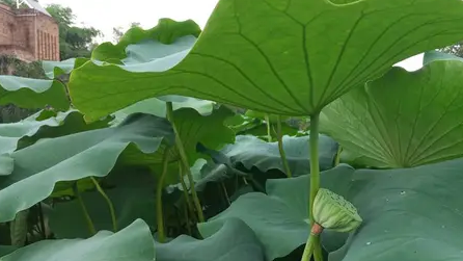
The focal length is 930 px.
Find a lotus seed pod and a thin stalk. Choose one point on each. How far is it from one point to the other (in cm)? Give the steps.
Lotus seed pod: at (334, 212), depth: about 158.1 cm
Thin stalk: at (185, 162), depth: about 227.3 cm
Gap in the image plane: about 36.5 cm
Depth gap = 227.3 - 158.1 = 69.2 cm
Straight-line distance = sqrt(gap in the image plane^2 + depth gap^2) = sqrt(36.5^2 + 69.2^2) = 78.2 cm
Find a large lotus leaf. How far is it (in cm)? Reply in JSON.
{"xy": [423, 115], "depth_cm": 193.1}
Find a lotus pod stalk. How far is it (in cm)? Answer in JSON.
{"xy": [323, 219], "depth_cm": 159.9}
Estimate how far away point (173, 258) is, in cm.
175.0
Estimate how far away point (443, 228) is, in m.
1.614
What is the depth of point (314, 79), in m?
1.621
